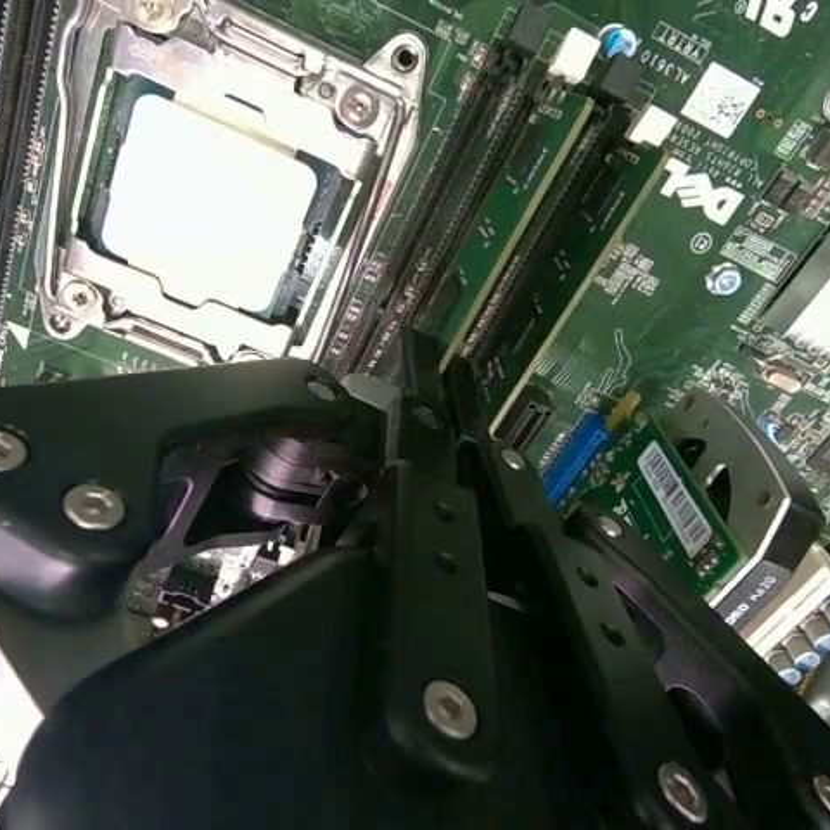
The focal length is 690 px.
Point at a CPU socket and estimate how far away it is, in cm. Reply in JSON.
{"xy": [236, 163], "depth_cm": 15.3}
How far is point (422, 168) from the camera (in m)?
0.16
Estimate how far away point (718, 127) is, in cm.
15.2
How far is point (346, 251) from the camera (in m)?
0.17
